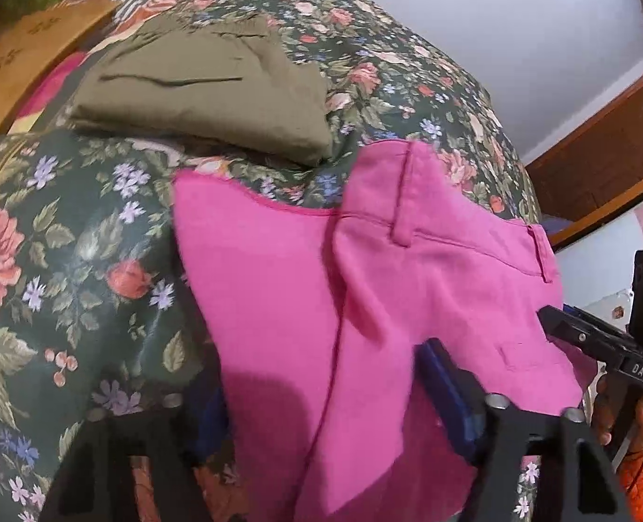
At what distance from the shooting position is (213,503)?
8.4 cm

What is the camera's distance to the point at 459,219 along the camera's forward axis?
12.8cm

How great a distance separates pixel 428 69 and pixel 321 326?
53.0cm

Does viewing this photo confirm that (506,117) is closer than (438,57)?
No

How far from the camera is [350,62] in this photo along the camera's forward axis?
11.92 inches

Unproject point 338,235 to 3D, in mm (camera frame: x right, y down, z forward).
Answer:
(7, -10, 115)

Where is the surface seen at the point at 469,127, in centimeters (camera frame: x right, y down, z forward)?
(20.2, -18.6, 33.1)

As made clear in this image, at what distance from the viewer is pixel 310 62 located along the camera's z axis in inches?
11.97

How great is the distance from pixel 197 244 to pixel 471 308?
119mm

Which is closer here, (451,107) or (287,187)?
(287,187)

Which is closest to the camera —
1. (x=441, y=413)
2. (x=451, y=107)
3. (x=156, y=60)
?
(x=441, y=413)

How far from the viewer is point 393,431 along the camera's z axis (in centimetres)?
8.7

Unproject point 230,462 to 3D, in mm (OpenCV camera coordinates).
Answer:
(-40, 85, 96)

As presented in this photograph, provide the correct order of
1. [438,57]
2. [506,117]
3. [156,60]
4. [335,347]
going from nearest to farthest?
[335,347]
[156,60]
[438,57]
[506,117]

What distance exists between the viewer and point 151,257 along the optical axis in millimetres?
127

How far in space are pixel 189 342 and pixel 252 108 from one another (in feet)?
0.521

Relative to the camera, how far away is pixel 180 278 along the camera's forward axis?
140 millimetres

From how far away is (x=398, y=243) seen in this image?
11.3 centimetres

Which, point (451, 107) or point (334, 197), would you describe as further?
point (451, 107)

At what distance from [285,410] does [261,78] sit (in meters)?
0.234

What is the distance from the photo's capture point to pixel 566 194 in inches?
58.97

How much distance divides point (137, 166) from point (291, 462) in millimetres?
169

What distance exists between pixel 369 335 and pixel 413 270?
1.30 inches
